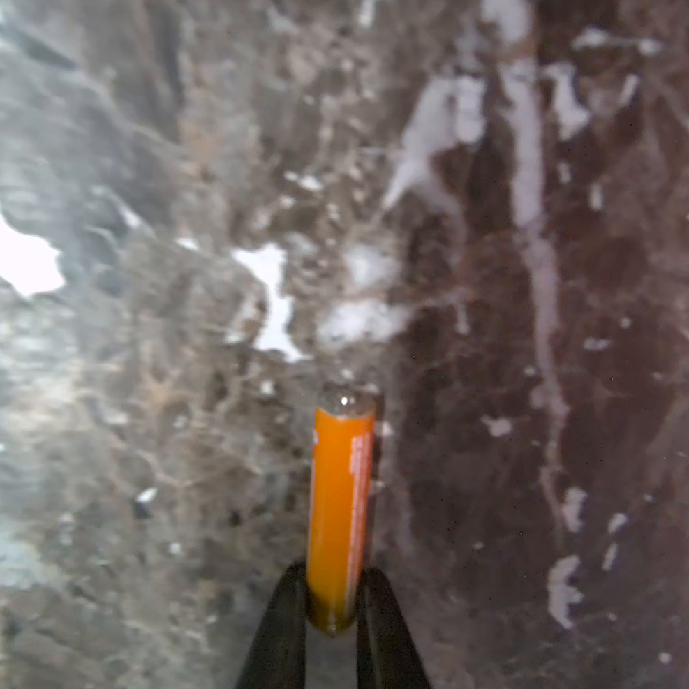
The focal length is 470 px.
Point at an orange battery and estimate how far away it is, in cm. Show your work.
Pixel: (344, 416)
Opposite edges: (330, 634), (347, 388)
Size in pixels = sqrt((347 - 330)^2 + (634 - 388)^2) = 247 px
True size: about 4.6 cm
Distance from the camera = focal length * true size / size in pixels = 470 * 4.6 / 247 = 8.8 cm
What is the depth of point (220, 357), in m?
0.079
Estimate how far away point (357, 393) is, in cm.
8.4
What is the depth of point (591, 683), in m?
0.122
